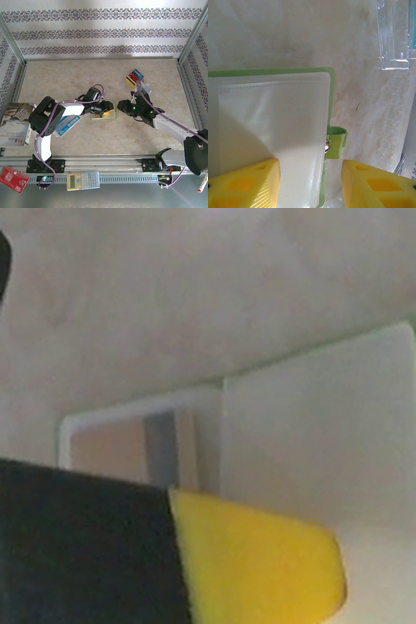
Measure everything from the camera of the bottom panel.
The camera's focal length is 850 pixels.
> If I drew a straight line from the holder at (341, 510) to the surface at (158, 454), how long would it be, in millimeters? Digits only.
70
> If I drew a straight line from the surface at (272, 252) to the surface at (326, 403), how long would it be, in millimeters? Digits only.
55
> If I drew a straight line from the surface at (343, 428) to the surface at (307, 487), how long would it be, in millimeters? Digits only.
17
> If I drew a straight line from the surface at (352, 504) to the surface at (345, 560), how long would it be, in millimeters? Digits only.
12
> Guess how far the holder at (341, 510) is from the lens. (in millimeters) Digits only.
190
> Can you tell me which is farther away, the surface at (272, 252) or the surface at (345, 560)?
surface at (272, 252)
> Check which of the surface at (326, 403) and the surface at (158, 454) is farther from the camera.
surface at (158, 454)
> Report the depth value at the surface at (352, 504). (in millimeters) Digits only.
189
